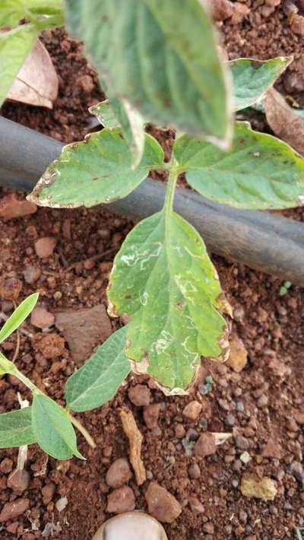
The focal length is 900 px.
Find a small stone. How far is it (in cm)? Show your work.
Pixel: (162, 503)
Endpoints: (149, 484), (174, 520)
Apparent span = sqrt((174 - 149)**2 + (520 - 484)**2) = 44 px
True span ~ 1.7 cm
Distance = focal length * true span / apparent span = 900 * 1.7 / 44 = 34.8 cm
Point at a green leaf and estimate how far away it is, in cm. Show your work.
Pixel: (167, 300)
Endpoints: (153, 214), (182, 388)
Apparent span = sqrt((182 - 153)**2 + (388 - 214)**2) = 176 px
True span ~ 5.5 cm
Distance = focal length * true span / apparent span = 900 * 5.5 / 176 = 28.1 cm
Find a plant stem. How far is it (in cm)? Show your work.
Pixel: (170, 189)
Endpoints: (167, 214), (173, 163)
Apparent span = sqrt((173 - 167)**2 + (214 - 163)**2) = 51 px
True span ~ 1.6 cm
Distance = focal length * true span / apparent span = 900 * 1.6 / 51 = 28.2 cm
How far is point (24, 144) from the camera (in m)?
0.37
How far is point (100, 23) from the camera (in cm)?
20.4
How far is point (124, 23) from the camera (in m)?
0.20
